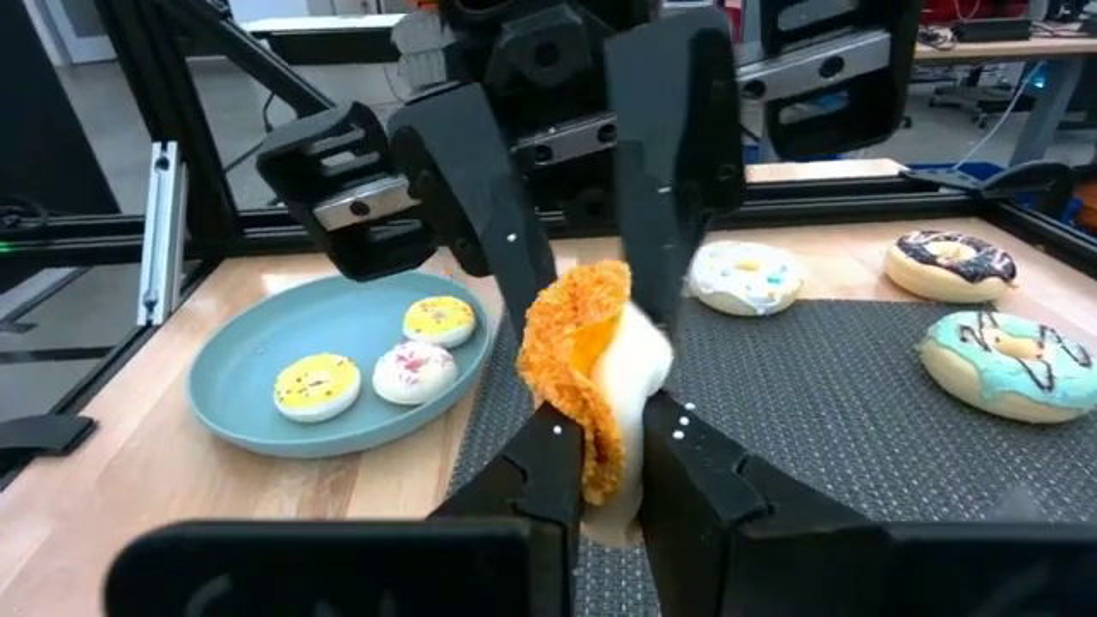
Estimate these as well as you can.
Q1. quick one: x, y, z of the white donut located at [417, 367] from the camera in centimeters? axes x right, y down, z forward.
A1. (-7.8, 3.2, 32.5)

